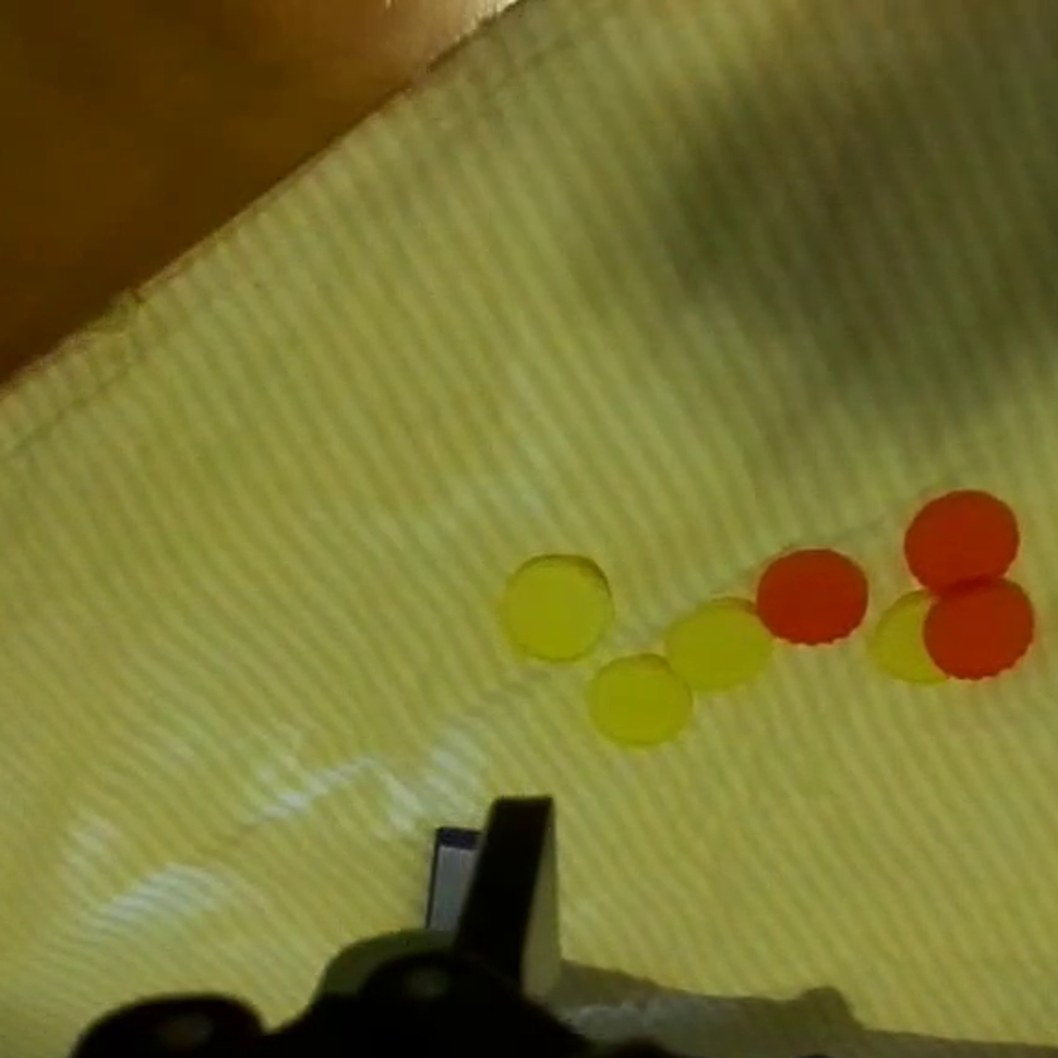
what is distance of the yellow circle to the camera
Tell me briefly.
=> Somewhere near 39.3 cm.
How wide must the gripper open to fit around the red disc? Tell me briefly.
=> Around 3.1 cm across.
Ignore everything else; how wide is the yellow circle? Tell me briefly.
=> Best guess: 3.4 cm.
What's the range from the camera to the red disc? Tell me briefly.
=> The depth is 39.2 cm.
